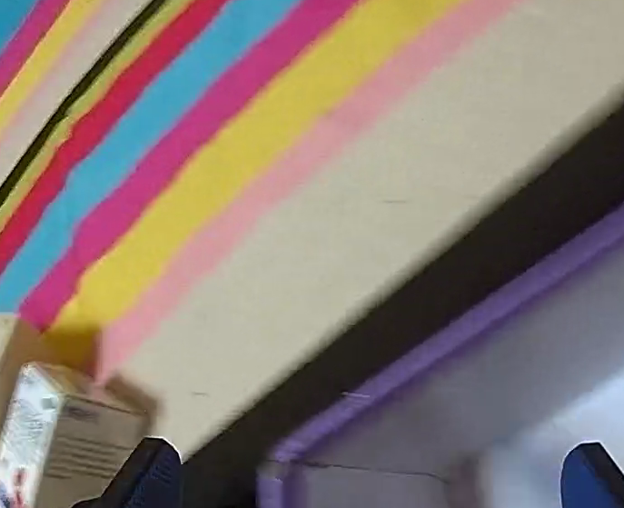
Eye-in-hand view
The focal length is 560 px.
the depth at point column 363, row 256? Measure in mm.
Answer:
172
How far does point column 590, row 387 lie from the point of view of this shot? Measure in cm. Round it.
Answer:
18
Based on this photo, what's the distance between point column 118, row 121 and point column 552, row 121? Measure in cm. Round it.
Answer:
28
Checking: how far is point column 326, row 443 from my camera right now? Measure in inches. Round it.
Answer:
6
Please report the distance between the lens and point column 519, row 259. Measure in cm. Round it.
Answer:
14
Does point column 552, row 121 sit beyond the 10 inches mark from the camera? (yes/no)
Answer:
no
